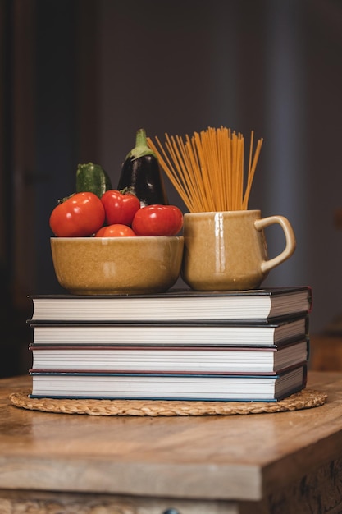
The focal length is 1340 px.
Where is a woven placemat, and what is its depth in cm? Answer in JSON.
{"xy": [167, 406], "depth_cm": 139.5}
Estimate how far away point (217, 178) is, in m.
1.540
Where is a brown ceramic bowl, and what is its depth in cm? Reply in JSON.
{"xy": [116, 263], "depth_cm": 145.9}
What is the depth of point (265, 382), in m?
1.406
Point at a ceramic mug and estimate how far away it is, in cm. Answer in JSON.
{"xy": [230, 250], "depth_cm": 150.0}
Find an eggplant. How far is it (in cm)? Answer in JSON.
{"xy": [143, 174], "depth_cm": 153.9}
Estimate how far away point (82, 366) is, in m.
1.455
